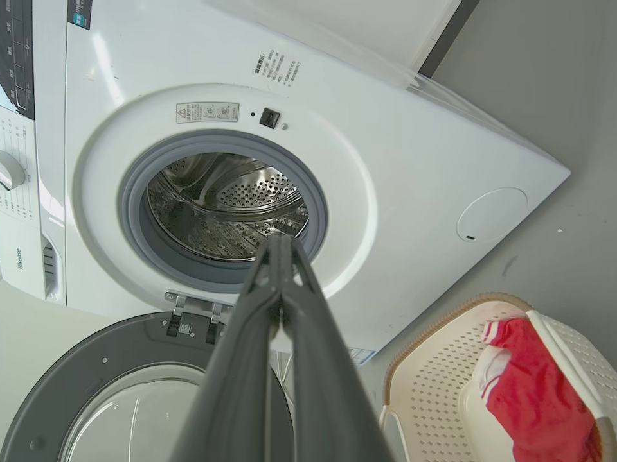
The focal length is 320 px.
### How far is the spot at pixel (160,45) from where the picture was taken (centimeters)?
about 32.8 centimetres

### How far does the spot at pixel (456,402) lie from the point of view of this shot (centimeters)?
about 59.1 centimetres

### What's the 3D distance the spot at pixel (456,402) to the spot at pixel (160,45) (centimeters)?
about 71.2 centimetres

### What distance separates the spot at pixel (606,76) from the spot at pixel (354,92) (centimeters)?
about 44.9 centimetres

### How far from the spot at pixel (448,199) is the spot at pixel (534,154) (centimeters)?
about 12.8 centimetres

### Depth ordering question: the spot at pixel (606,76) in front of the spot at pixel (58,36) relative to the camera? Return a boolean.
false

